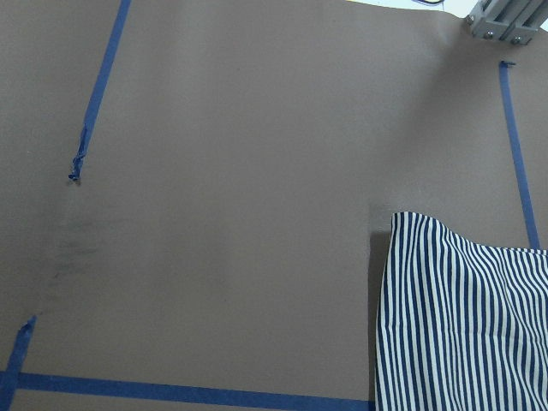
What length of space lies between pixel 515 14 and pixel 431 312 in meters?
0.32

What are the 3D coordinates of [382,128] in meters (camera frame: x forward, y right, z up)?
(0.379, 0.102, 0.076)

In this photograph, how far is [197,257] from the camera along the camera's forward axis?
311 mm

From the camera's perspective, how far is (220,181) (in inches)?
13.31

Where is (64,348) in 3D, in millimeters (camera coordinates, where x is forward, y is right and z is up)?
(276, -145, -97)

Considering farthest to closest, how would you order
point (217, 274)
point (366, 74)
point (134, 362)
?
point (366, 74)
point (217, 274)
point (134, 362)

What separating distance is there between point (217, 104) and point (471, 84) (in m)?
0.26

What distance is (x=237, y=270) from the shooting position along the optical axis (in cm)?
31.0

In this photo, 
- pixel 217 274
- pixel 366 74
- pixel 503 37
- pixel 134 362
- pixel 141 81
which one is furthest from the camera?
pixel 503 37

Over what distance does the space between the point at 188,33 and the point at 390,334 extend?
333 mm

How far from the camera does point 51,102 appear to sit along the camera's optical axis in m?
0.35

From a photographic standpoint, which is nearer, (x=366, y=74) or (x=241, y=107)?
(x=241, y=107)

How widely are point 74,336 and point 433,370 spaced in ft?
0.85

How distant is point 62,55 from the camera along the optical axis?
1.207 feet

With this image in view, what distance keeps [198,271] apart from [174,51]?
21.7cm

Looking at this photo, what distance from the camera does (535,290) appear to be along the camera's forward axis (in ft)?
1.08

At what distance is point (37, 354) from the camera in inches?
10.71

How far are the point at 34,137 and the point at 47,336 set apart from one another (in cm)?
16.5

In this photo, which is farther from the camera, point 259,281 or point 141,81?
point 141,81

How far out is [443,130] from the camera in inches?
15.17

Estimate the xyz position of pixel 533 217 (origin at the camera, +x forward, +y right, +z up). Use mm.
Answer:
(360, 234, -9)

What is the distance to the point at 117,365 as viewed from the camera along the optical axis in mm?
276

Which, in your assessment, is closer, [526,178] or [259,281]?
[259,281]
